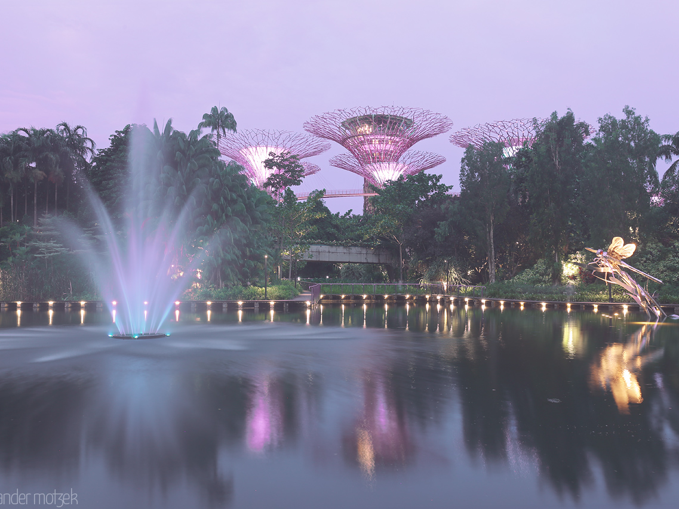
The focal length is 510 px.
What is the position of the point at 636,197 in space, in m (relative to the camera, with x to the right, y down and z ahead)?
(19.58, -3.74, 33.01)

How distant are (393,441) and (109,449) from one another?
3466mm

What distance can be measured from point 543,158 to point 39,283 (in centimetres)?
3599

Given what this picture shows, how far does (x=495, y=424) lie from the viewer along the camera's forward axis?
7.08m

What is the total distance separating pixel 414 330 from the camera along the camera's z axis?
62.9ft

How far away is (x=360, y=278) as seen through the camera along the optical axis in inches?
2505

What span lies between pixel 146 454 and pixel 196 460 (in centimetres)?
67

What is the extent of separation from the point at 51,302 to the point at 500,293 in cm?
2866

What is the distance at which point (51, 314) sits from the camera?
26.0 metres

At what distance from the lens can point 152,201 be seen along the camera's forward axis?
3218 cm

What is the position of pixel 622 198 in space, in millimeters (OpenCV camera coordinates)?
(18742, -3717, 33212)

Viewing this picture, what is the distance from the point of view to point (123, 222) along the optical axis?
3602 centimetres

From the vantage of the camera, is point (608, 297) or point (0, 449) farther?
point (608, 297)

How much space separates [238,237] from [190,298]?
214 inches

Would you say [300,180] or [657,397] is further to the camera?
[300,180]

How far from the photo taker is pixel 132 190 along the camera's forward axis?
116 feet

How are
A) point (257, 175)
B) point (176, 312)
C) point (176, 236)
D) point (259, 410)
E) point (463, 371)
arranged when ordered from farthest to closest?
point (257, 175) → point (176, 236) → point (176, 312) → point (463, 371) → point (259, 410)

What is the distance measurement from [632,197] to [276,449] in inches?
1341

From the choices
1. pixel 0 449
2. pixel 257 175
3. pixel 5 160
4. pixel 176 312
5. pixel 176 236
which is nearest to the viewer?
pixel 0 449

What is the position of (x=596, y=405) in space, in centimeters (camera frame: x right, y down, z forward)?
(413, 242, 805)

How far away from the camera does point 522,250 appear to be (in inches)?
1680

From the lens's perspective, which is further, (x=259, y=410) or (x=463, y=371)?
(x=463, y=371)

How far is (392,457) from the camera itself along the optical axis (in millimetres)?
5811
